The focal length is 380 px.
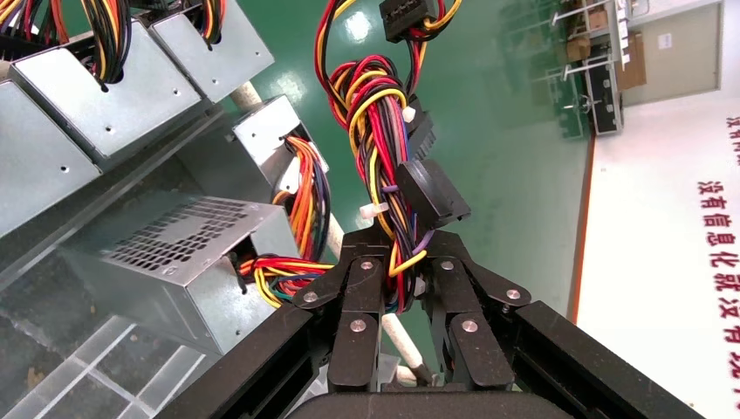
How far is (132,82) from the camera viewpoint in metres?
0.246

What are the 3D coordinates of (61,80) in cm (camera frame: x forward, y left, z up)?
(21.7, 17.9, 7.7)

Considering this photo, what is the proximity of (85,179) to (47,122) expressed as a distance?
1.40 inches

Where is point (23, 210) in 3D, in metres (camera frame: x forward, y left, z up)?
(0.199, 0.184, 0.002)

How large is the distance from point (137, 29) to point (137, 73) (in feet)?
0.099

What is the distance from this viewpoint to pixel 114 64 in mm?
234

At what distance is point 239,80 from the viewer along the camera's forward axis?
307mm

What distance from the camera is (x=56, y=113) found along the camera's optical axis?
21.6 cm

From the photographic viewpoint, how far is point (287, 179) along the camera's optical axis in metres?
0.328

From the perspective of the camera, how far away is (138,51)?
9.84 inches

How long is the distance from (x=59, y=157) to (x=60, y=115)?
0.079ft

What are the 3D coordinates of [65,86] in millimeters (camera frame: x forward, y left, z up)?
(218, 177, 73)

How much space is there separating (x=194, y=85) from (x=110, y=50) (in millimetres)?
58

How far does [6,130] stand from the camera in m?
0.198

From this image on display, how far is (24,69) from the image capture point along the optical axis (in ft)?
0.674

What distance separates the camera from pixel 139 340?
355 millimetres
